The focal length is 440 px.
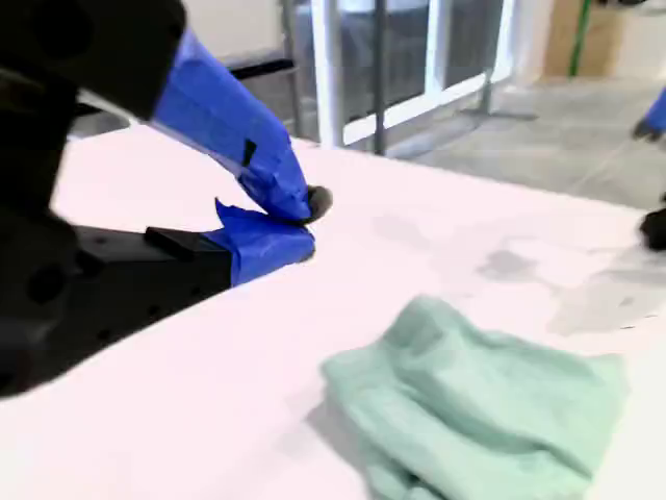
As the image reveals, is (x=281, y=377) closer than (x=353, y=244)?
Yes

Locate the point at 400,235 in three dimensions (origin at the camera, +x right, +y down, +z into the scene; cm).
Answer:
(3.7, -0.5, 37.2)

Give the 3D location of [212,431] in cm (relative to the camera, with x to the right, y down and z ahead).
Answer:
(-7.5, 11.1, 24.0)

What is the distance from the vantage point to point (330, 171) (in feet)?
1.649

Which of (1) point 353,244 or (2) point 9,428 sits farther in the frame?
(1) point 353,244

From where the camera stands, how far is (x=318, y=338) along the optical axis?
28.6 centimetres

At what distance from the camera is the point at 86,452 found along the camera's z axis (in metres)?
0.241

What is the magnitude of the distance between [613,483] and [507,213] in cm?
23.2

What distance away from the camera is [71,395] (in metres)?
0.274

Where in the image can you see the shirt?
[478,418]

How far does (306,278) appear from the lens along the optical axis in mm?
341

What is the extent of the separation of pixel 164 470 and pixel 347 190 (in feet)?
1.003

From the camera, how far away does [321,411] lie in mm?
240

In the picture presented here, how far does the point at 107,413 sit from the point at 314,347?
0.398 feet

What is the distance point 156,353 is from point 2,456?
0.295 feet

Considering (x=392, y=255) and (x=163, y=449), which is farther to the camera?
(x=392, y=255)

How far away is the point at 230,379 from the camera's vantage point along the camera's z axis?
26.7 centimetres

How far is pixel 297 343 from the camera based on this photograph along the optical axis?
28.4cm
